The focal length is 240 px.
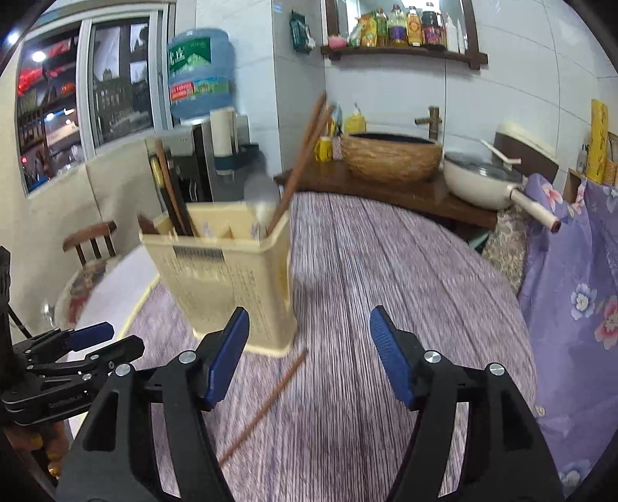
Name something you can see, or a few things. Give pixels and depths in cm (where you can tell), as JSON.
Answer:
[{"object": "loose brown chopstick", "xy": [265, 405], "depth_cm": 19.8}, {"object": "floral purple cloth", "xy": [571, 292]}, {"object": "white pan", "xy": [487, 178], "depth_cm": 48.6}, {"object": "wicker-clad basin", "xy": [389, 153], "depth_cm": 64.4}]

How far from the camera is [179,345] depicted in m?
0.258

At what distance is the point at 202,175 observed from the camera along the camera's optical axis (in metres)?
0.770

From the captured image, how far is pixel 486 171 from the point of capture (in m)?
0.497

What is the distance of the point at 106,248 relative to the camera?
2.158 ft

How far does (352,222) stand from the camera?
1.695ft

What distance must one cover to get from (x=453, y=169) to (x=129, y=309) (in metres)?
0.836

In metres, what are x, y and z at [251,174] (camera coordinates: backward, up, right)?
(-0.985, 0.328, -0.256)

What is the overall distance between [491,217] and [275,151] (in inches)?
31.65

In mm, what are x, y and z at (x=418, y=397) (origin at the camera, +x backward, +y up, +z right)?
(-59, -47, 34)

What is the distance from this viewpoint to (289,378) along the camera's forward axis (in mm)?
225

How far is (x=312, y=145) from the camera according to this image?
0.196m

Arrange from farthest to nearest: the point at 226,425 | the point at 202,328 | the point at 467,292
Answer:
the point at 467,292 → the point at 202,328 → the point at 226,425

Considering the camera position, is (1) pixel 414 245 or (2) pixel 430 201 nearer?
(1) pixel 414 245

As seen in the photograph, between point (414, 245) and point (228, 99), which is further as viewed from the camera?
point (228, 99)

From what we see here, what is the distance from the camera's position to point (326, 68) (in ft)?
3.064

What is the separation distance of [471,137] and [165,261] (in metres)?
1.144

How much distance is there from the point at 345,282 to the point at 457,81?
40.01 inches
